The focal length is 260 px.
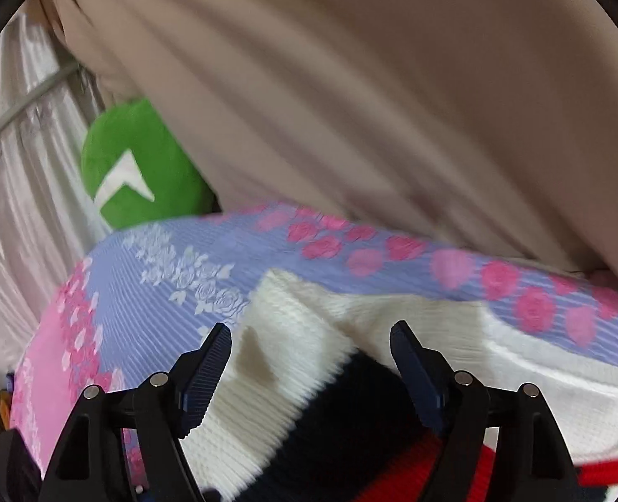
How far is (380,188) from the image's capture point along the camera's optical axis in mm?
216

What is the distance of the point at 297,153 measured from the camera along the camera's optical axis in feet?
0.76

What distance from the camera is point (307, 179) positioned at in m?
0.27

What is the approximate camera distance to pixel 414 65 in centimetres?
9.9

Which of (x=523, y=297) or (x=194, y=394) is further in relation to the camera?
(x=523, y=297)

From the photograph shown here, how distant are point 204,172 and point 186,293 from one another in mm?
219

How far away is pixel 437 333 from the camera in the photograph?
0.13 metres

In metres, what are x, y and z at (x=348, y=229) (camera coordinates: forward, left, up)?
(0.258, -0.040, 0.021)

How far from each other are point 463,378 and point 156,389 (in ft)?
0.33

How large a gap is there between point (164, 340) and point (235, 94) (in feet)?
0.76

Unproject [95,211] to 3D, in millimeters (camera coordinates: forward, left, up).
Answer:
(476, 531, 103)

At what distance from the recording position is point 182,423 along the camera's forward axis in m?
0.06

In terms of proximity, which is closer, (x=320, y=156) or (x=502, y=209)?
(x=502, y=209)

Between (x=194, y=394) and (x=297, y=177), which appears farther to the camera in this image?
(x=297, y=177)

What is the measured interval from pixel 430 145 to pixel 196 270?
23.0 cm

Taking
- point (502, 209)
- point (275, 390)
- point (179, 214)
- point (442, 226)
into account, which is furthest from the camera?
point (179, 214)

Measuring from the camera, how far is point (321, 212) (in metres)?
0.30

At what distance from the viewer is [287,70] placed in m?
0.15

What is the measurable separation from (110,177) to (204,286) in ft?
1.17

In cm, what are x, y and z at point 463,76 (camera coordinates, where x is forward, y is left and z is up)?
(8.4, -7.2, 8.3)

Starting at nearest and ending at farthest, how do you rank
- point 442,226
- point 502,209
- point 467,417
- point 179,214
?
point 467,417
point 502,209
point 442,226
point 179,214

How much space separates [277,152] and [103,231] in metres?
0.51

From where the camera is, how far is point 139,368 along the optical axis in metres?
0.19
